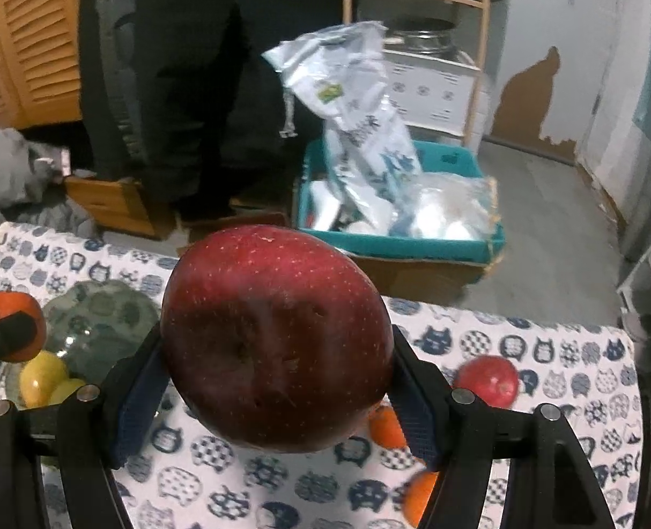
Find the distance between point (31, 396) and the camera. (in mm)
approximately 237 mm
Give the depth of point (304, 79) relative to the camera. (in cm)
approximately 41.6 cm
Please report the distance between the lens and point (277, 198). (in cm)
approximately 86.1 cm
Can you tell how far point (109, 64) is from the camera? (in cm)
approximately 40.7 cm
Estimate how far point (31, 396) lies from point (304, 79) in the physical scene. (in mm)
approximately 541 mm
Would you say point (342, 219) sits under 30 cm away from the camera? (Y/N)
N
